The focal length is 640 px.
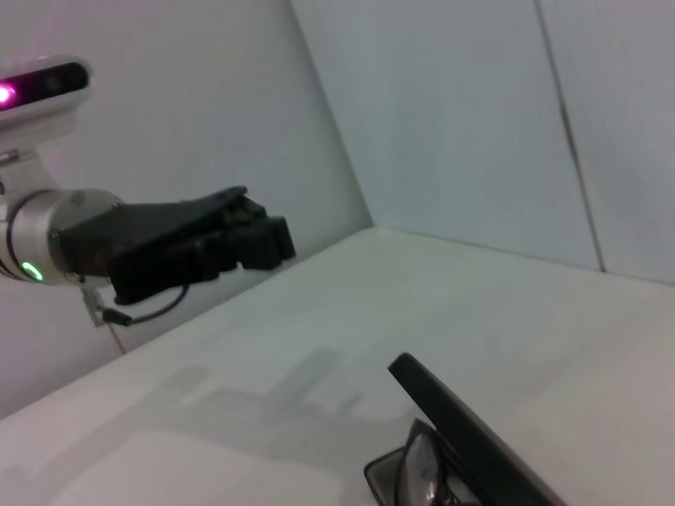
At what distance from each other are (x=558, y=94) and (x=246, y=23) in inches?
18.03

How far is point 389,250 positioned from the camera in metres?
0.799

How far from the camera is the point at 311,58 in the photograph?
86.3cm

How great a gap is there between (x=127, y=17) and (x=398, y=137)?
345mm

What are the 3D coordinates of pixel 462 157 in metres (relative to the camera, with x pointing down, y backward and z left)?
(-0.101, -0.662, -0.121)

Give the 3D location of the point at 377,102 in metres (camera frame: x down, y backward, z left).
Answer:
(-0.180, -0.755, -0.038)

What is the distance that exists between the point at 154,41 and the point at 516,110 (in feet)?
1.468

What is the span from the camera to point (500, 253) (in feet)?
2.235

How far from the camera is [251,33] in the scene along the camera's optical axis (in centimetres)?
82.8

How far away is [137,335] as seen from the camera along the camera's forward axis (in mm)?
820

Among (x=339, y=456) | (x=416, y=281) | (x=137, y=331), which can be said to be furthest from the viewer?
(x=137, y=331)

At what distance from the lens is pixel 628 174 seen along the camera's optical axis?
1.627ft

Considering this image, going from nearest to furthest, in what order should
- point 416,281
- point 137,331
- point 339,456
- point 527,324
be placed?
point 339,456 → point 527,324 → point 416,281 → point 137,331

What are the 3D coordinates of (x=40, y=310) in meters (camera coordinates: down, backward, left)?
(0.065, -0.756, 0.357)

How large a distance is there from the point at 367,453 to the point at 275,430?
0.307 ft

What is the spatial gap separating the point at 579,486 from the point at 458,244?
412 mm

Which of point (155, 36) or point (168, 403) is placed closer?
point (168, 403)

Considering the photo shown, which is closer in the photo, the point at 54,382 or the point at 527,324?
the point at 527,324

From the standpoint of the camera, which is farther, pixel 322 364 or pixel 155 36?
pixel 155 36

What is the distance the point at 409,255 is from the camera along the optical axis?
75.8 cm

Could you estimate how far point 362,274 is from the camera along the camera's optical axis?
0.752m

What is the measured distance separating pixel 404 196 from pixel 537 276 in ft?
0.784

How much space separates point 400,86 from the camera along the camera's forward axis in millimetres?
701
